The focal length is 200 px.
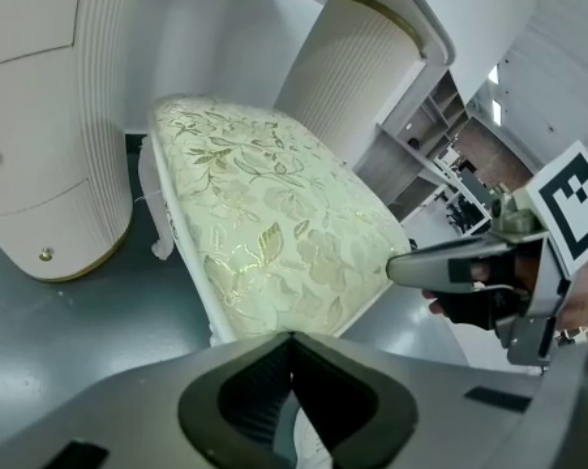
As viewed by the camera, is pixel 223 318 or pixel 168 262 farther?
pixel 168 262

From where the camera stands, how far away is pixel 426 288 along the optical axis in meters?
0.144

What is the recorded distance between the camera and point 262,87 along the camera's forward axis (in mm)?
694

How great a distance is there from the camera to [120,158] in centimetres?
34.3

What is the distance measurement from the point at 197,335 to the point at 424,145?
6.530ft

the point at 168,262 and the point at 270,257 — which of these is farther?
the point at 168,262

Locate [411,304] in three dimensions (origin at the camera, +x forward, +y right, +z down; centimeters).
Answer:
(78.2, 52.7, 31.1)

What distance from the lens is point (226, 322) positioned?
10.8 cm

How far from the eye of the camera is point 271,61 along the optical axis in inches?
24.24

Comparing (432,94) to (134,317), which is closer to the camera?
(134,317)

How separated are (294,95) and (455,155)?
3.879 meters

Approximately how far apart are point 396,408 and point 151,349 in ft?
1.609

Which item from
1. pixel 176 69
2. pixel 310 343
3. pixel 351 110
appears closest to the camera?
pixel 310 343

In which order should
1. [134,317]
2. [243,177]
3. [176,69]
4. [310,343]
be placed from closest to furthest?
[310,343], [243,177], [134,317], [176,69]

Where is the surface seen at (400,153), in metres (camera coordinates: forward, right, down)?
(1.123, 0.682, -0.522)

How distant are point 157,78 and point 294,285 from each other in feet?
2.643

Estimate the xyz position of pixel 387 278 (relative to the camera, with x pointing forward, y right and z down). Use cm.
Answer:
(17.0, 8.7, 4.0)

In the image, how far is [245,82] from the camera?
0.646 meters

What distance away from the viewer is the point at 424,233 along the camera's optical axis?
106.64 inches

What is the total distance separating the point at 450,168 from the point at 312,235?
4165mm

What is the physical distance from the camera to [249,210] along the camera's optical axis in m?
0.140

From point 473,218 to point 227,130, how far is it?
16.183ft

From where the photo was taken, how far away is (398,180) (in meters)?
1.179
